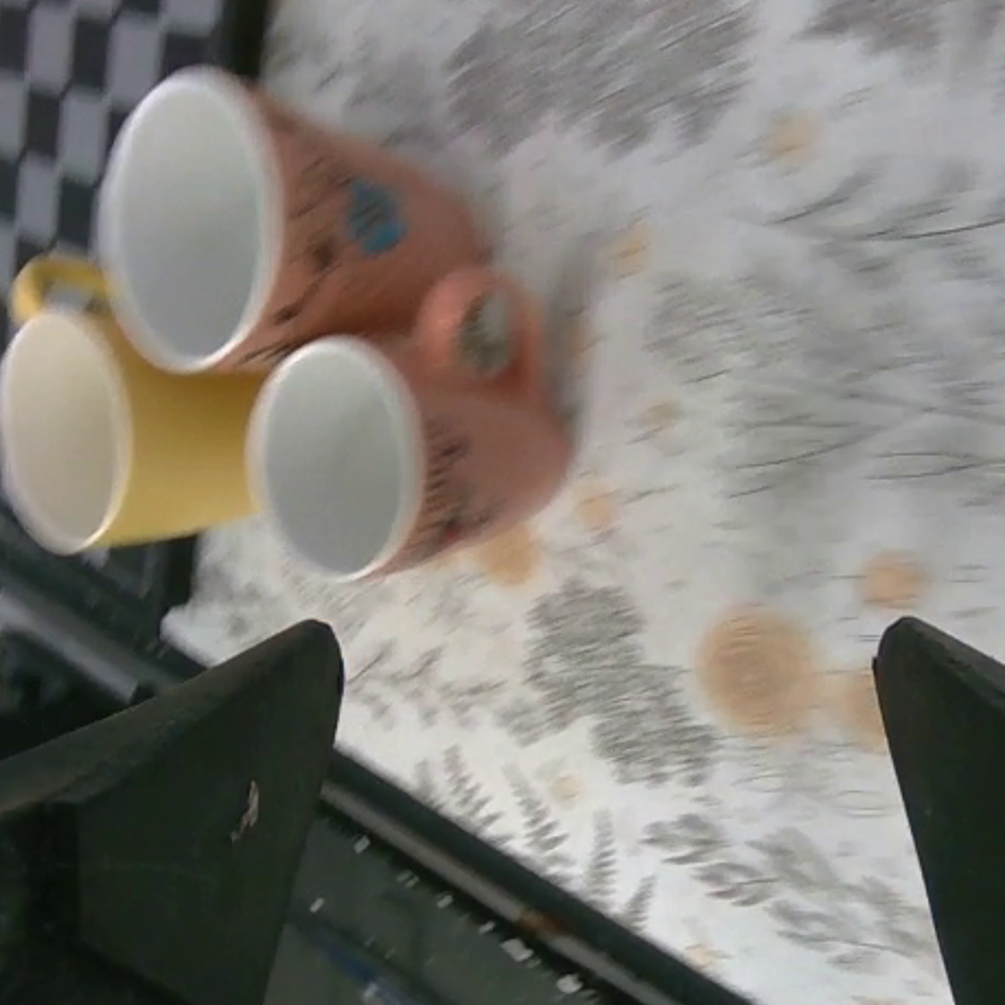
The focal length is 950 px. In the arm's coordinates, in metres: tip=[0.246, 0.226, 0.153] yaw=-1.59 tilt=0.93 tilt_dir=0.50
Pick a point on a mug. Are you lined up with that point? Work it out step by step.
Mug: pixel (279, 237)
Spot straight below the gripper: (899, 542)
Gap right in the image ≈ -0.134 m
Gap up in the image ≈ 0.084 m
Image right, in the arm's axes = (cos(yaw), sin(yaw)) = (cos(-1.59), sin(-1.59)) = (-0.019, -1.000)
Image up, in the arm's axes = (-sin(yaw), cos(yaw)) = (1.000, -0.019)
Move = gap right × image right + gap up × image up = -0.134 × (-0.019, -1.000) + 0.084 × (1.000, -0.019) = (0.087, 0.132) m
New position = tip + move = (0.246, 0.226) + (0.087, 0.132) = (0.333, 0.358) m
Length of the move = √(0.087² + 0.132²) = 0.158 m
Lined up (within 0.02 m)? 0.158 ≥ 0.02, so no
